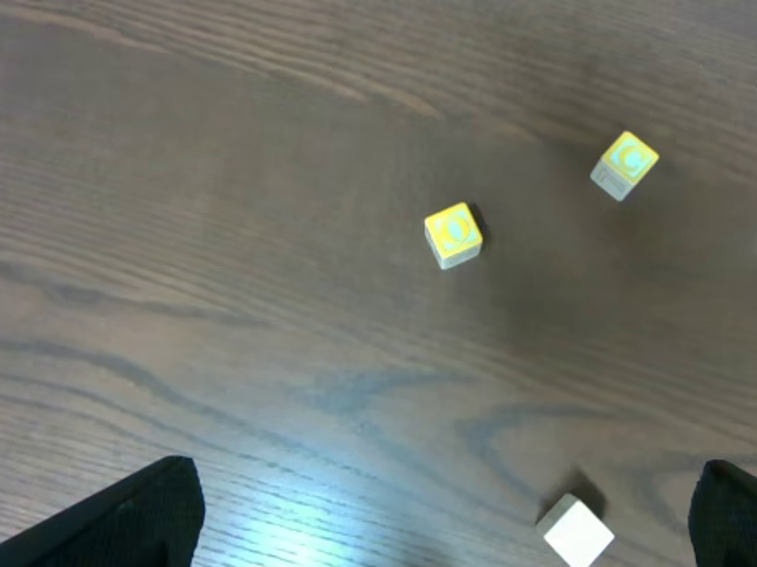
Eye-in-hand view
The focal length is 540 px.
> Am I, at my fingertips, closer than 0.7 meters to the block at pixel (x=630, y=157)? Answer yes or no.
yes
